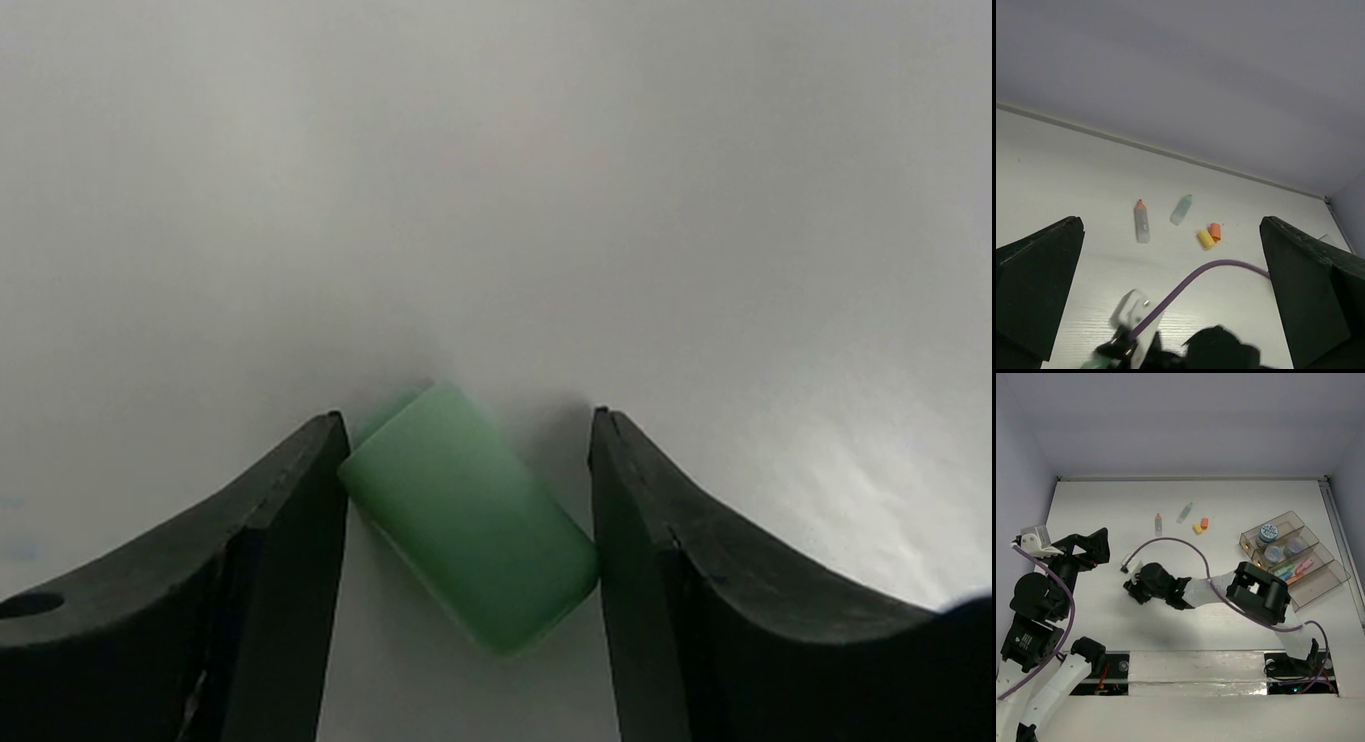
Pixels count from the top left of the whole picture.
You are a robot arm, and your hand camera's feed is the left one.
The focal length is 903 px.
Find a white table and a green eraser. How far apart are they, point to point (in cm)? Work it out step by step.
White table: at (499, 41), depth ~ 16.2 cm
Green eraser: at (470, 517), depth ~ 13.0 cm
Offset in the image plane ~ 7.9 cm
Depth offset = 16.2 - 13.0 = 3.2 cm
Straight-line distance = sqrt(offset in the image plane**2 + depth offset**2) = sqrt(7.9**2 + 3.2**2) = 8.5 cm
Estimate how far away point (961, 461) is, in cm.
15.0
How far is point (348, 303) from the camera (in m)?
0.156
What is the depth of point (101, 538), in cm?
15.0
